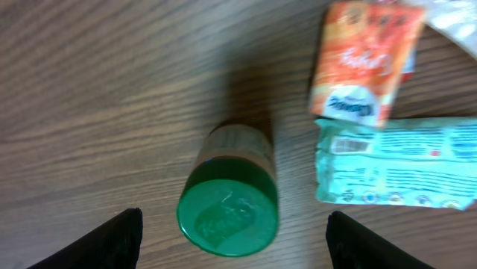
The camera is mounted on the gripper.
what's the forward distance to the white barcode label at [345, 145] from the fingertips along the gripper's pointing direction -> about 10 centimeters
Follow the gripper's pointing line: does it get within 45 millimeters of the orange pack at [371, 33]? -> nope
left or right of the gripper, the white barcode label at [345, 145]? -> right
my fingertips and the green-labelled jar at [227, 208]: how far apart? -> about 5 centimeters
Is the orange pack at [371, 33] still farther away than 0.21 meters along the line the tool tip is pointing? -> nope
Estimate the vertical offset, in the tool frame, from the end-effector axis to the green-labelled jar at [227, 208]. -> down 3 centimeters
